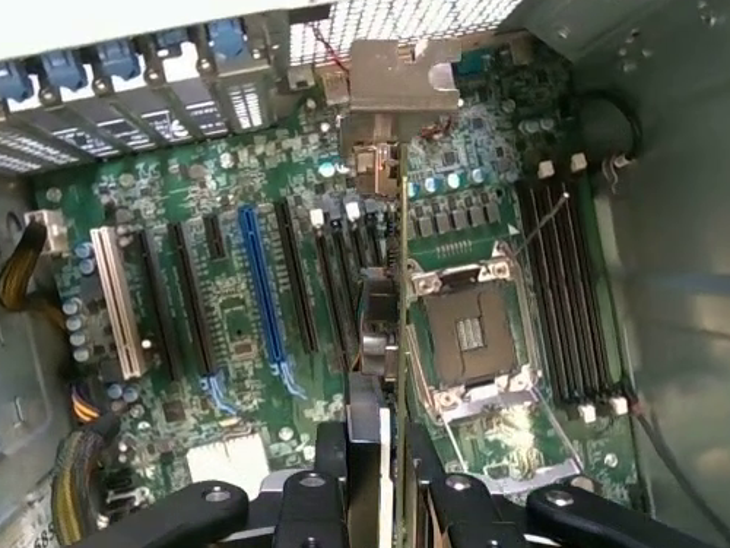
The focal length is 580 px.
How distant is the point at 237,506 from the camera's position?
0.319ft

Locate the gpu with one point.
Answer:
(381, 349)

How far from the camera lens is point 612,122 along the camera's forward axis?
1.059 ft

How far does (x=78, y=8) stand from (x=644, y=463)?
378 mm

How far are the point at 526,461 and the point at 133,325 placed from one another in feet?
0.820

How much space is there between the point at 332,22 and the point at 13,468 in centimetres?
24.0

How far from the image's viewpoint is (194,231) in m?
0.328

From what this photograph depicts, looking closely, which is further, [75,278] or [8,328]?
[75,278]

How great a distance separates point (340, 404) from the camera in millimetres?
340

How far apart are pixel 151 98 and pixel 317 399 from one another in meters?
0.192

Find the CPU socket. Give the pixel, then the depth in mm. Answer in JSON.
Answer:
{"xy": [467, 326], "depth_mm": 349}

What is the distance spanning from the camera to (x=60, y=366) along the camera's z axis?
0.316m

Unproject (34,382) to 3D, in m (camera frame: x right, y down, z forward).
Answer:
(-0.172, 0.056, 0.286)

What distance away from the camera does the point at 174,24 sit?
0.177 m

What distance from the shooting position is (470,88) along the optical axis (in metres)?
0.345

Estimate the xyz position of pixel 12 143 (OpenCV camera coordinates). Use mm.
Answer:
(-157, -58, 245)

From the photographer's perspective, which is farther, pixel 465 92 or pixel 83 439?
pixel 465 92

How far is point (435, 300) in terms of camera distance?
345 millimetres
